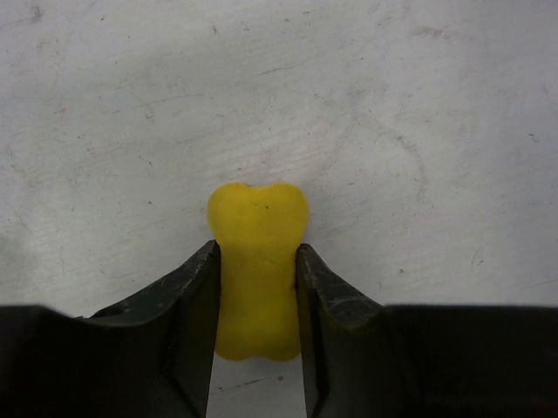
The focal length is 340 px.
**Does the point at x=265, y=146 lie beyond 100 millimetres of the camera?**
Yep.

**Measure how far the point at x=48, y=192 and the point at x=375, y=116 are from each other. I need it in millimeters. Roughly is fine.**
151

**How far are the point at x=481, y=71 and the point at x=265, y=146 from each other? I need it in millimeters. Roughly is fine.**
100

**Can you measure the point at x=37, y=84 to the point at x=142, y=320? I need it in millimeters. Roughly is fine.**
143

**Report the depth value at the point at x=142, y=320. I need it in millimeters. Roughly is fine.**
65

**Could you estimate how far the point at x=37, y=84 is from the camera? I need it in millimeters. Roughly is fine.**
153

